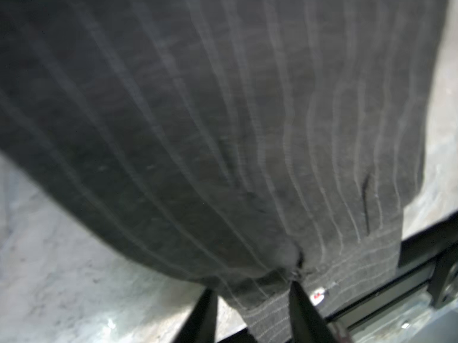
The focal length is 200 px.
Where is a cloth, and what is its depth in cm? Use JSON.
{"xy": [218, 123], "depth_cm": 5.6}
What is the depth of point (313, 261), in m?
0.098
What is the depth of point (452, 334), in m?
0.268
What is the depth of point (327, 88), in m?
0.063
